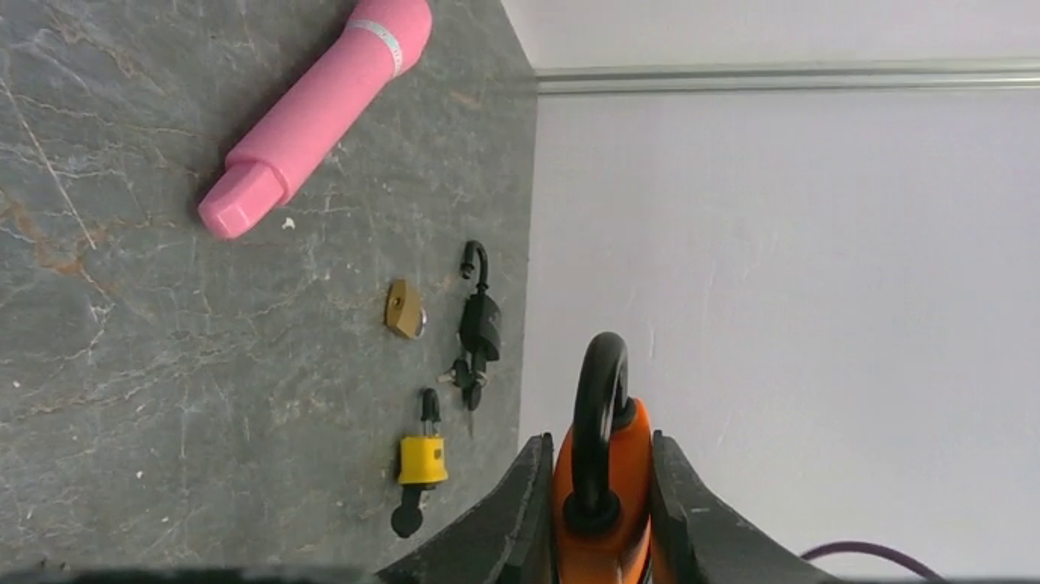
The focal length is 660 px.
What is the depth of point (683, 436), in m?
0.86
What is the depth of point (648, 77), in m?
0.89
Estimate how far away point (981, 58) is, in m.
0.83
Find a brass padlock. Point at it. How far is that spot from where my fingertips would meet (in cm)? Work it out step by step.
Where the fingertips would meet: pixel (604, 445), depth ~ 14.9 cm
Brass padlock: pixel (403, 310), depth ~ 47.7 cm
Ahead = object depth - fingertip depth = 47.7 - 14.9 = 32.8 cm
Right of the fingertips ~ -15.1 cm
Down from the fingertips ~ -5.9 cm
Straight-line distance = sqrt(ahead**2 + right**2 + down**2) = sqrt(32.8**2 + (-15.1)**2 + (-5.9)**2) = 36.6 cm
